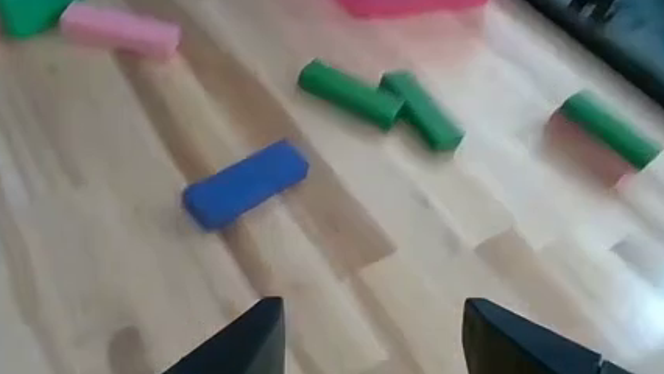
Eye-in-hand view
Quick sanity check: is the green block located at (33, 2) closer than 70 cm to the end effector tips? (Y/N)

Y.

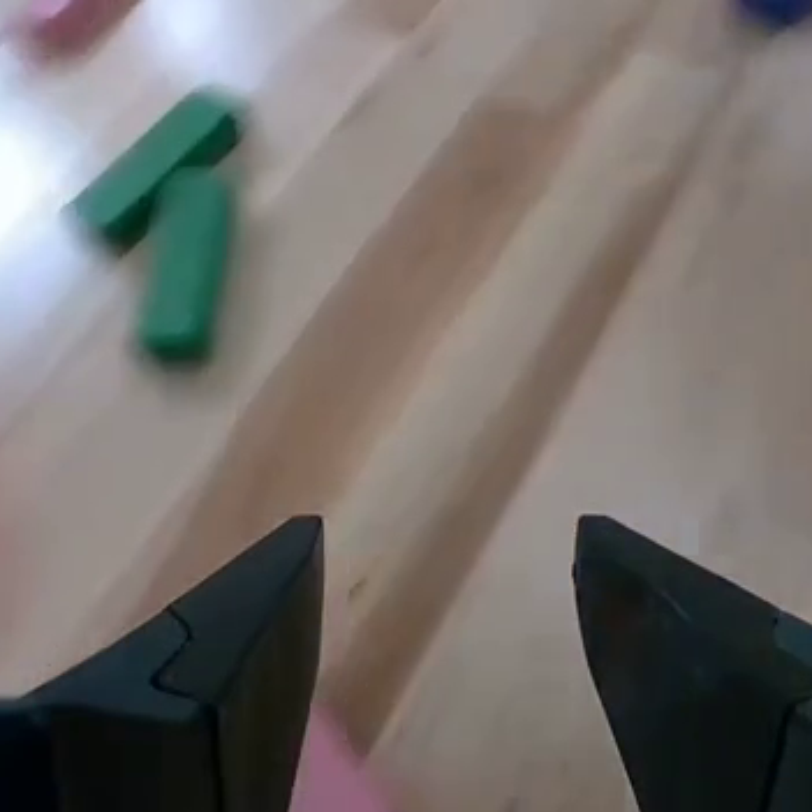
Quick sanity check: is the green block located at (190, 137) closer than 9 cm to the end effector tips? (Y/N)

N.

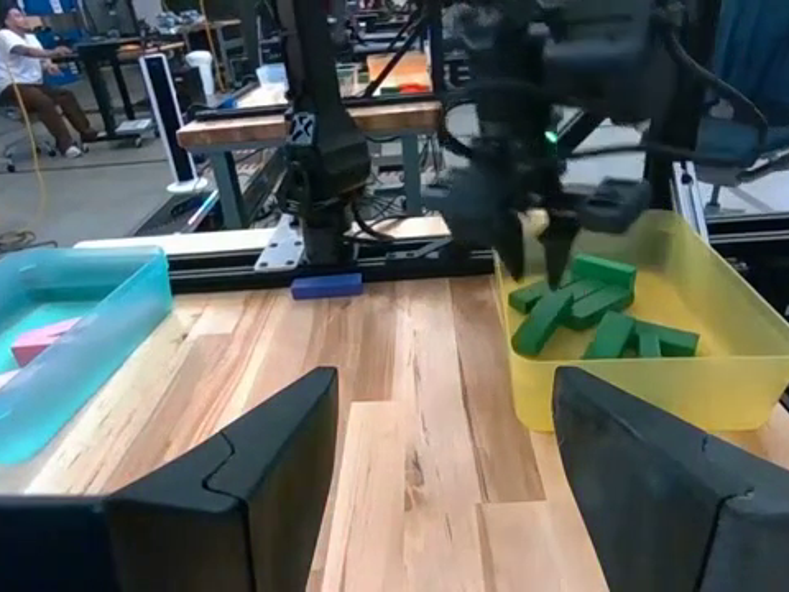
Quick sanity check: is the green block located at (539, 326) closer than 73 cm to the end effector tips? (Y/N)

Y.

